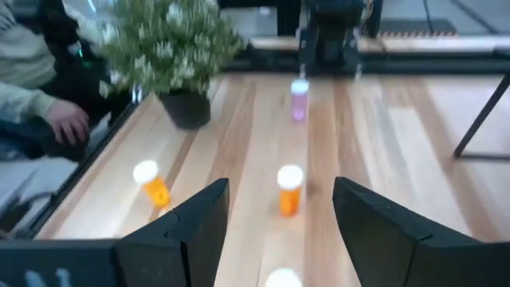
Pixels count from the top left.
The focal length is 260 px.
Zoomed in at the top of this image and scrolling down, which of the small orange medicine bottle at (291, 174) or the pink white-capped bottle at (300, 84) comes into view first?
the pink white-capped bottle
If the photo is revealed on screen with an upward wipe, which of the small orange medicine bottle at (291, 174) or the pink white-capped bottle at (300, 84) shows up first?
the small orange medicine bottle
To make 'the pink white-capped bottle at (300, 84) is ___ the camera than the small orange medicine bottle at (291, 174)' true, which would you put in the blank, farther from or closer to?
farther from
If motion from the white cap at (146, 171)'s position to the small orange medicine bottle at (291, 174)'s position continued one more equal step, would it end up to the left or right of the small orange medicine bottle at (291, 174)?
right
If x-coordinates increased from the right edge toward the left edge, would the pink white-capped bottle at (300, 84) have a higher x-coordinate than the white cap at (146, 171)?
no
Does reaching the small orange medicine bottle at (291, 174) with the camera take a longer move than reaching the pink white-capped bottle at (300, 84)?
no
